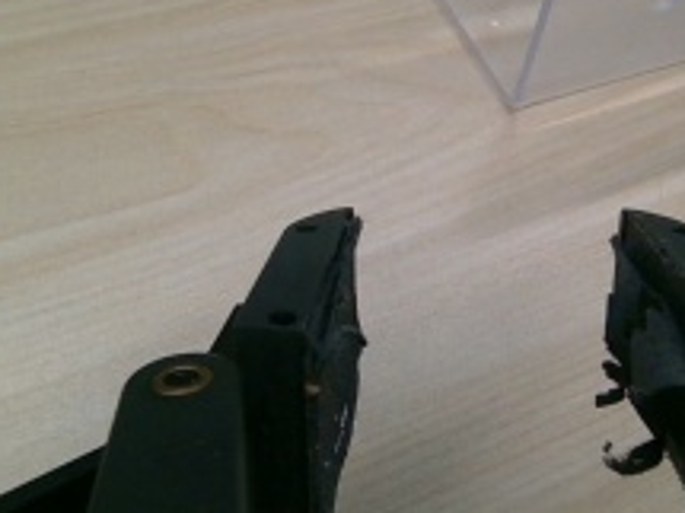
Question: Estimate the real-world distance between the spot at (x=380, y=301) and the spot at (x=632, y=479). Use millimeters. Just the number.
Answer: 65

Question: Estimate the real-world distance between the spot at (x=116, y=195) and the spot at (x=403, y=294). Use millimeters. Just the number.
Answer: 72

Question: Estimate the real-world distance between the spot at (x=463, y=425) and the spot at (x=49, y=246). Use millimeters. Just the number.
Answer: 100

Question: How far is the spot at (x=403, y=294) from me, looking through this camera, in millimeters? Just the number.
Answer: 157

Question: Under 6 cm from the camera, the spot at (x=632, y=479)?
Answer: no

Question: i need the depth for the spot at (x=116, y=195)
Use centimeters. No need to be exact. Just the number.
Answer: 17

